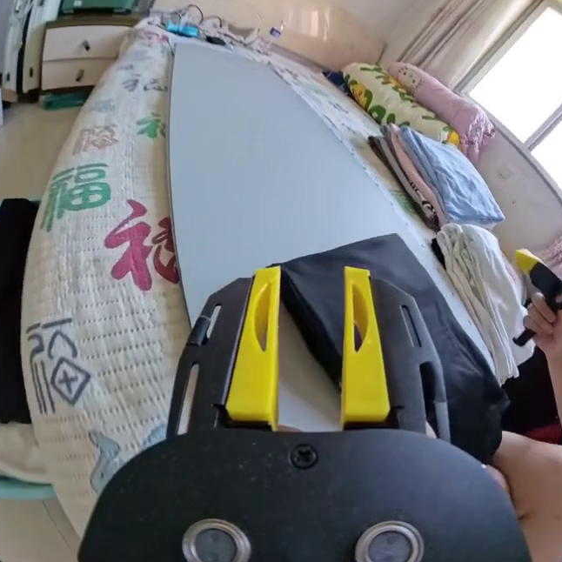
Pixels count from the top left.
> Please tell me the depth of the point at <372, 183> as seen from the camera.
586 mm
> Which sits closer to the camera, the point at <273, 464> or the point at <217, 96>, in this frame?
The point at <273, 464>
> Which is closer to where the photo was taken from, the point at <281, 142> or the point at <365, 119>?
The point at <281, 142>
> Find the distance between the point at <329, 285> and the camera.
252 mm
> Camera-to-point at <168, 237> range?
261 mm
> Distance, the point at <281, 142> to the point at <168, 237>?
366 mm
